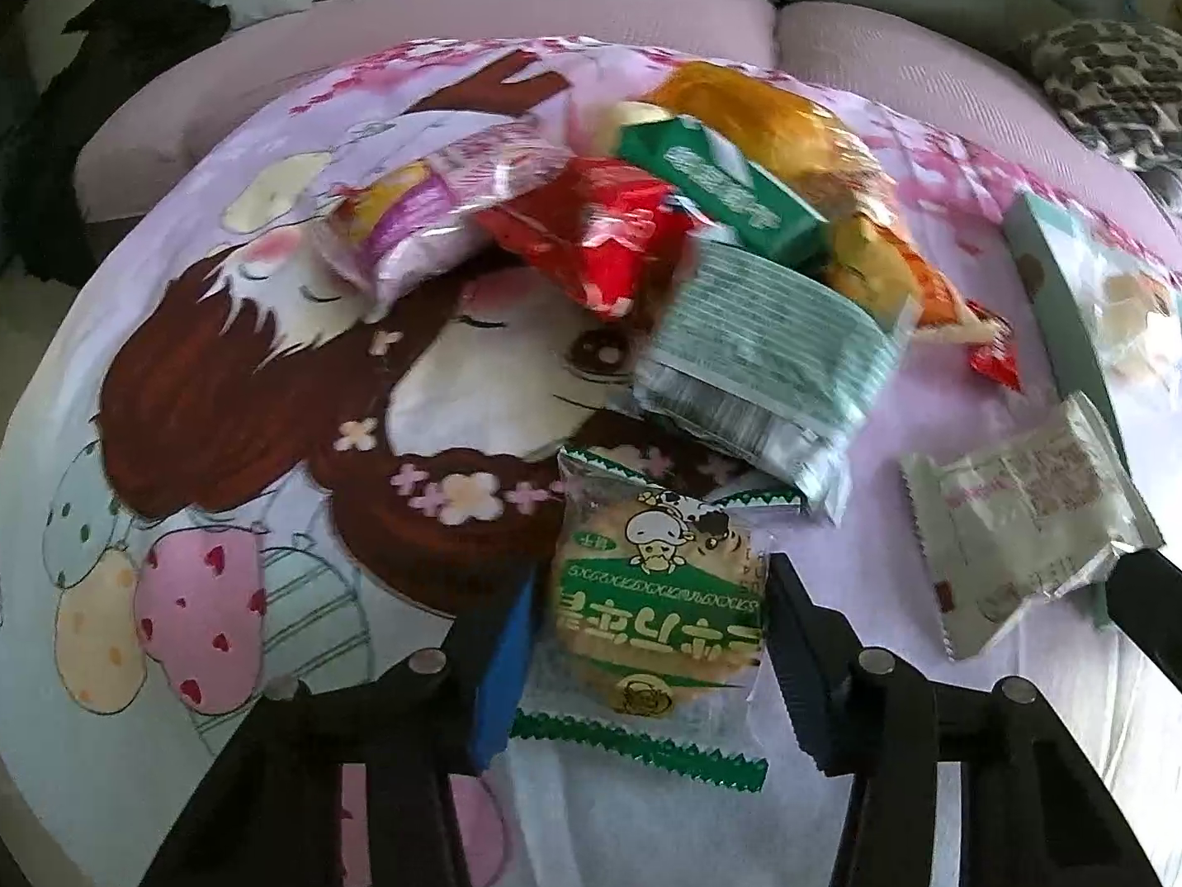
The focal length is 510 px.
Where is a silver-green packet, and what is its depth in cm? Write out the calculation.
Pixel: (760, 371)
Endpoints: (663, 316), (864, 422)
Apparent size = sqrt((864 - 663)^2 + (422 - 316)^2) = 227 px
Actual size: about 5.9 cm
Distance = focal length * actual size / apparent size = 510 * 5.9 / 227 = 13.3 cm
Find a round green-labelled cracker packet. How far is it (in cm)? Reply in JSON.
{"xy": [657, 606], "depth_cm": 10.1}
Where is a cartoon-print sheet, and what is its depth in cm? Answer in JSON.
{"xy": [234, 381], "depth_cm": 13.7}
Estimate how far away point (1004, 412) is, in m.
0.160
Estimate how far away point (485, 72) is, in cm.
25.0
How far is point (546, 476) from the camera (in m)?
0.137
